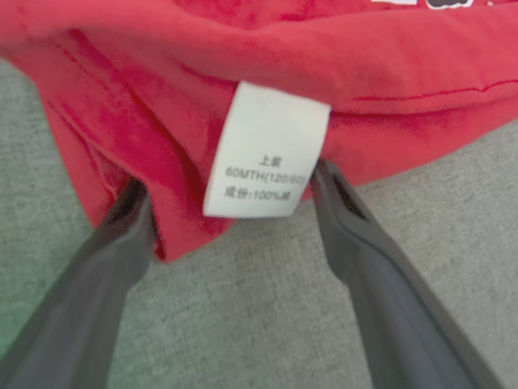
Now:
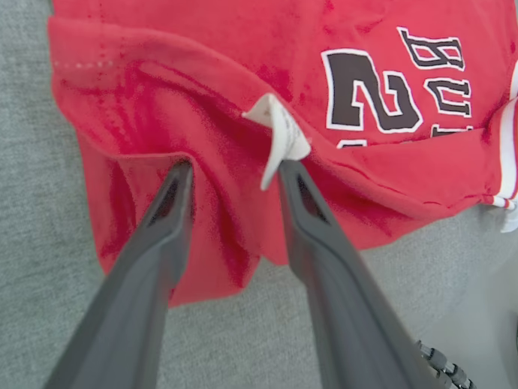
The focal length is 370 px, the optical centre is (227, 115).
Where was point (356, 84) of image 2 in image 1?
moved
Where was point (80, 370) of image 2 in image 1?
on the gripper
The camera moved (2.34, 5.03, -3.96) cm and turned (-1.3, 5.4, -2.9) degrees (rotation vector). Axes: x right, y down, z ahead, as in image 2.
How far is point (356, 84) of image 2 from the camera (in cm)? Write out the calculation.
Match in image 1: it moved, so can't triangulate
Depth ≈ 19.9 cm
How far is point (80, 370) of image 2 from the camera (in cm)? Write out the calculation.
Match in image 1: it moves with the camera, so can't triangulate
Depth ≈ 5.2 cm
